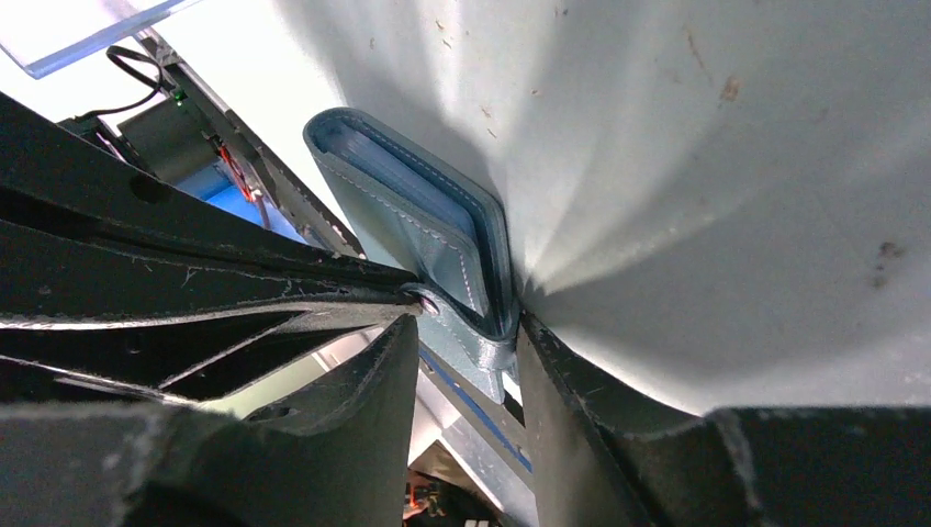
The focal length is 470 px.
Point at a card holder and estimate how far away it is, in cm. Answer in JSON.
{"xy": [425, 216], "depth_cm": 11.8}
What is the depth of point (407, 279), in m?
0.153
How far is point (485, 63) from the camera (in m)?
0.086
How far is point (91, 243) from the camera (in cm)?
10.5
